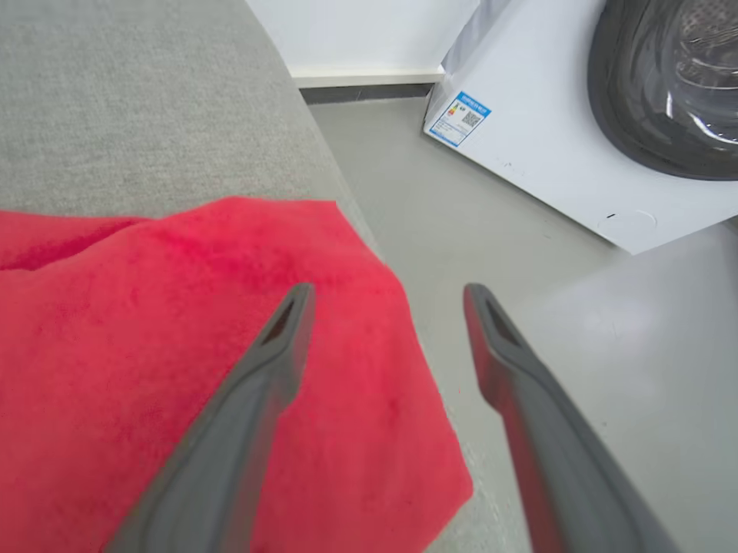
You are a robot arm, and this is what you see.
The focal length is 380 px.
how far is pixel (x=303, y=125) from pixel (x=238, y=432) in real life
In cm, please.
18.8

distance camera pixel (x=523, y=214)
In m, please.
0.704

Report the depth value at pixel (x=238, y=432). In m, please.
0.067

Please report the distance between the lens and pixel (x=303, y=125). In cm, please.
21.6

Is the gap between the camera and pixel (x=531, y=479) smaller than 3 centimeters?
No

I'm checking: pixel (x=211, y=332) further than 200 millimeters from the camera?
No

